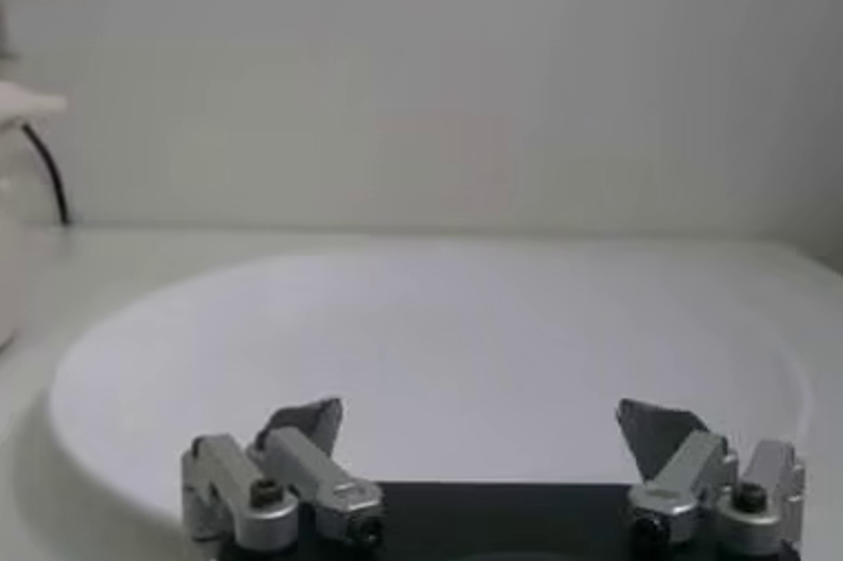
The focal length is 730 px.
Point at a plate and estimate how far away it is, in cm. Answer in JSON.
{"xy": [481, 348], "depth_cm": 38.2}
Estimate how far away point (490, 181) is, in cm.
62.9
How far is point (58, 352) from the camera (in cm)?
37.7
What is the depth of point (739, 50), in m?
0.59
